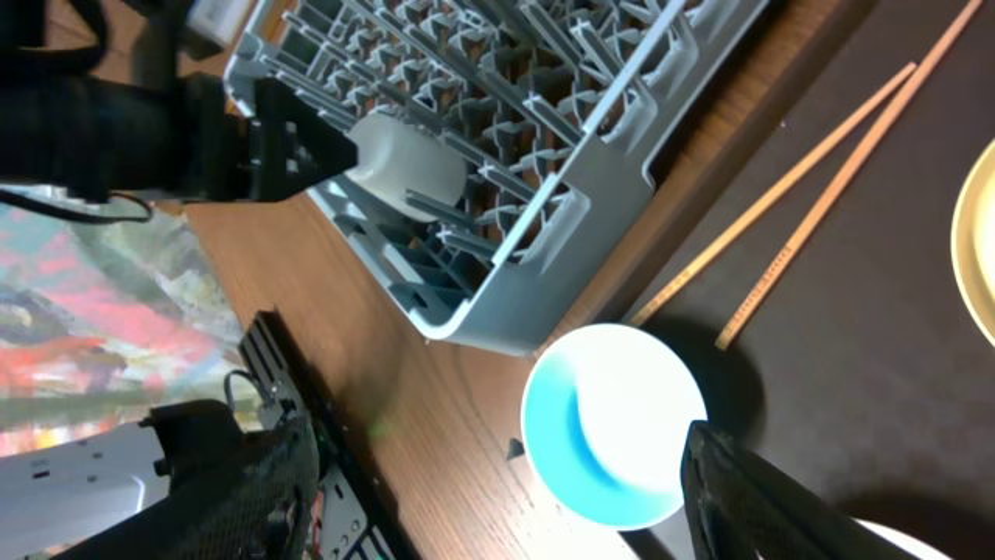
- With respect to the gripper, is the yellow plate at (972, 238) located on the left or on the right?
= right
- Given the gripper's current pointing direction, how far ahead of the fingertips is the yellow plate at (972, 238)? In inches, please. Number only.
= 6.6
